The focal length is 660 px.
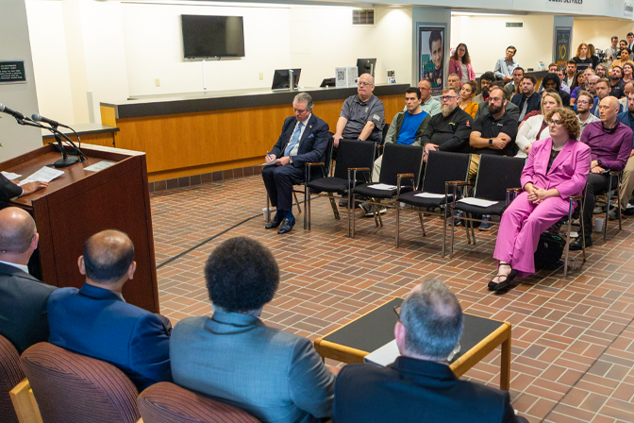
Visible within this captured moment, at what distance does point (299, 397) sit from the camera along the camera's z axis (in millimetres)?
1946

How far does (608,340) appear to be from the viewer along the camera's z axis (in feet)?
13.5

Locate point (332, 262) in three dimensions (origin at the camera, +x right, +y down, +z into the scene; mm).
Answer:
(139, 447, 5802)

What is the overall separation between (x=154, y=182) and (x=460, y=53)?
19.5ft

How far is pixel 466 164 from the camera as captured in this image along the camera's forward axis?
5992 mm

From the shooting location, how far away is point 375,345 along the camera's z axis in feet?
9.69

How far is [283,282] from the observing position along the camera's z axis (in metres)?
5.30

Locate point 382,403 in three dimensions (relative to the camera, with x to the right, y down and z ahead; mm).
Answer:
(172, 503, 1710)

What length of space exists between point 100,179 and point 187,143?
17.6ft

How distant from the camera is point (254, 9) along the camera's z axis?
1164cm

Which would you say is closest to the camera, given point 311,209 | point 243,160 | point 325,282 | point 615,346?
point 615,346

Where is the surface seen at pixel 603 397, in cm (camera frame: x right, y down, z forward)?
(153, 99, 345)

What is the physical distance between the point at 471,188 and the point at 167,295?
10.7 feet

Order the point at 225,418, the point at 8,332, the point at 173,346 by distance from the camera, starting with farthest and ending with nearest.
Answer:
the point at 8,332 → the point at 173,346 → the point at 225,418

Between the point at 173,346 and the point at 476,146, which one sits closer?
the point at 173,346

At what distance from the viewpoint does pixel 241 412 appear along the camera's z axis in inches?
71.7

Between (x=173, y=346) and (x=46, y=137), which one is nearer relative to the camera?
(x=173, y=346)

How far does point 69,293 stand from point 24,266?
0.42 m

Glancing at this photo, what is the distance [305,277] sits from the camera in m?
5.42

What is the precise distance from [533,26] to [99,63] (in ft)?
39.7

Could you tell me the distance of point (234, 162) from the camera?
31.6ft

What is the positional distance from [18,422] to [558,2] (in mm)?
15212

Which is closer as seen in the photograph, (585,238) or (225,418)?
(225,418)
